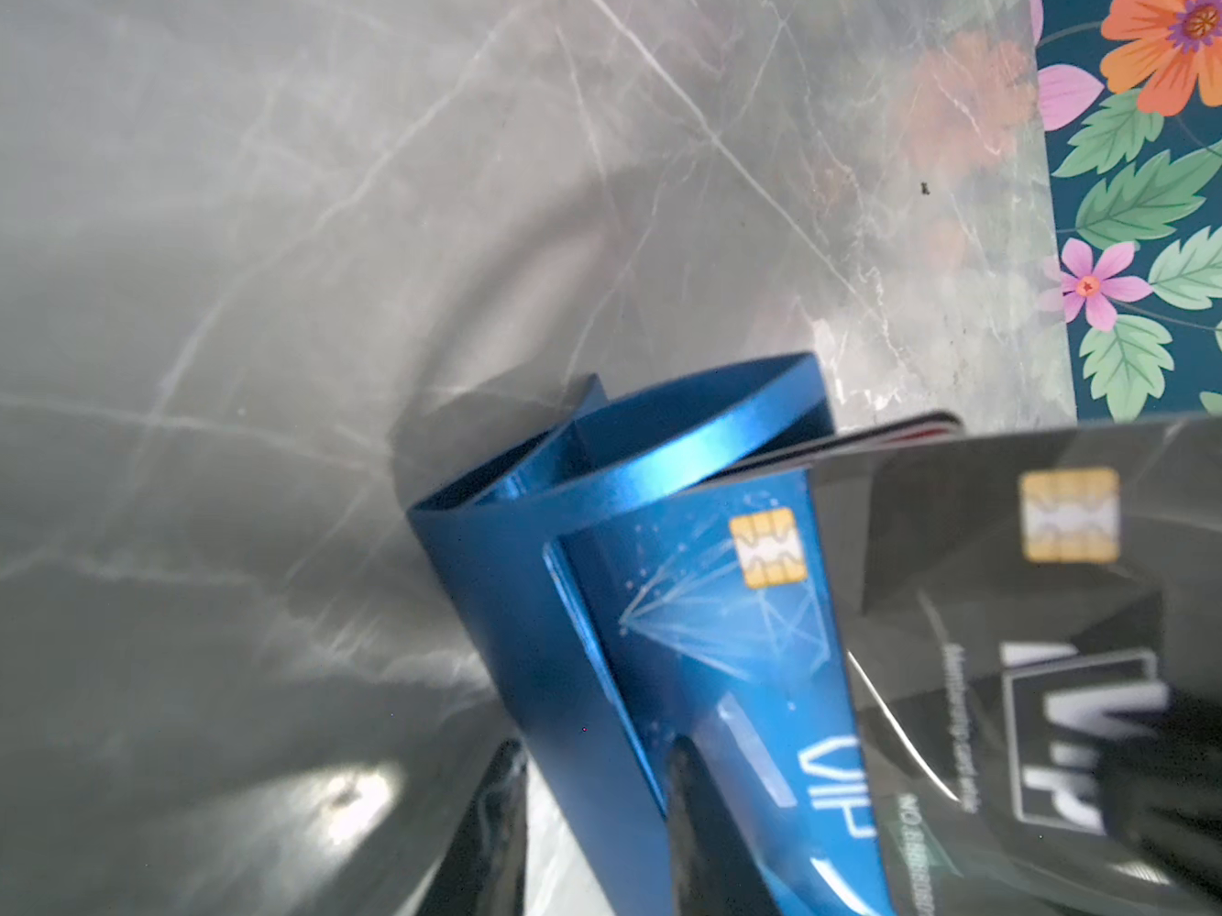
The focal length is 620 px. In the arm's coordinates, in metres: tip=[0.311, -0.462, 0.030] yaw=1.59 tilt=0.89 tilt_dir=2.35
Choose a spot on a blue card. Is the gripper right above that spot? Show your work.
Blue card: pixel (732, 628)
Going straight down, the gripper lands at: (613, 765)
Error right in the picture ≈ 0.001 m
Error up in the picture ≈ 0.023 m
Picture right, in the arm's axes = (cos(yaw), sin(yaw)) = (cos(1.59), sin(1.59)) = (-0.019, 1.000)
Picture up, in the arm's axes = (-sin(yaw), cos(yaw)) = (-1.000, -0.019)
Move = error right × picture right + error up × picture up = 0.001 × (-0.019, 1.000) + 0.023 × (-1.000, -0.019) = (-0.023, 0.001) m
New position = tip + move = (0.311, -0.462) + (-0.023, 0.001) = (0.288, -0.461) m
Distance to move = √((-0.023)² + 0.001²) = 0.023 m
Lined up (within 0.02 m)? 0.023 ≥ 0.02, so no
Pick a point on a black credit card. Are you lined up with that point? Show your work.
Black credit card: pixel (1089, 593)
Going straight down, the gripper lands at: (613, 765)
Error right in the picture ≈ 0.016 m
Error up in the picture ≈ 0.030 m
Picture right, in the arm's axes = (cos(yaw), sin(yaw)) = (cos(1.59), sin(1.59)) = (-0.019, 1.000)
Picture up, in the arm's axes = (-sin(yaw), cos(yaw)) = (-1.000, -0.019)
Move = error right × picture right + error up × picture up = 0.016 × (-0.019, 1.000) + 0.030 × (-1.000, -0.019) = (-0.030, 0.015) m
New position = tip + move = (0.311, -0.462) + (-0.030, 0.015) = (0.281, -0.447) m
Distance to move = √((-0.030)² + 0.015²) = 0.034 m
Lined up (within 0.02 m)? 0.034 ≥ 0.02, so no
